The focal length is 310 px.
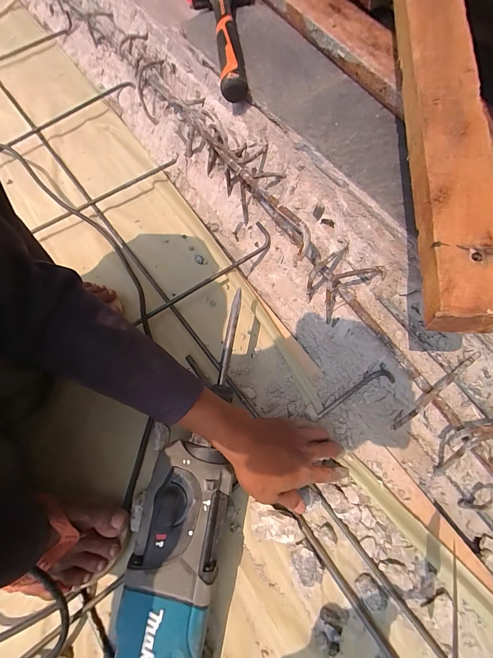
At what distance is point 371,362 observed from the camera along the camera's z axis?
0.401m

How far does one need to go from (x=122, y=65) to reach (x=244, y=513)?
0.875 metres

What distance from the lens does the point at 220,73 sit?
1.555 feet

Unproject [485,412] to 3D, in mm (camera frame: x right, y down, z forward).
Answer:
(267, 92, 326)

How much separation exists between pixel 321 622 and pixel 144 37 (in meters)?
0.956

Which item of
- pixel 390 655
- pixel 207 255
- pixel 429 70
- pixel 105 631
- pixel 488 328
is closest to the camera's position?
pixel 488 328

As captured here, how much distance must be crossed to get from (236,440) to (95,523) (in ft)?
0.716

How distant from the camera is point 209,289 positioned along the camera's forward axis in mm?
507

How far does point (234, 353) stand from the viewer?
468 millimetres

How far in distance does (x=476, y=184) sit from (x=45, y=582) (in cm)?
55.0

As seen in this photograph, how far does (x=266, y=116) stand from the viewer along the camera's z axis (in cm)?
44.9

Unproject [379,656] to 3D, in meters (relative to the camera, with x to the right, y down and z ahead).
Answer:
(0.140, 0.338, 0.317)

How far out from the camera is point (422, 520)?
35.5 centimetres

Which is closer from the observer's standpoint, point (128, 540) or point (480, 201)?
point (480, 201)

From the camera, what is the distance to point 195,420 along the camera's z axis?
0.948 ft

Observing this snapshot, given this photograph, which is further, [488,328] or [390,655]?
[390,655]

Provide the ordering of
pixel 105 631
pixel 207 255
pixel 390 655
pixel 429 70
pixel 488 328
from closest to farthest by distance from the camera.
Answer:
pixel 488 328
pixel 429 70
pixel 390 655
pixel 105 631
pixel 207 255

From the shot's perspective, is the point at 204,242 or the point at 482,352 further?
the point at 204,242

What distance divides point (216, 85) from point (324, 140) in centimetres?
22.5

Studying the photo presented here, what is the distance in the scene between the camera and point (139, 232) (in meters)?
0.559

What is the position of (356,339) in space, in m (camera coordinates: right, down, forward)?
(0.150, 0.013, 0.403)

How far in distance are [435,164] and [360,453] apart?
0.335m

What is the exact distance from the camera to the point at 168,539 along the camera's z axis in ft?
1.022
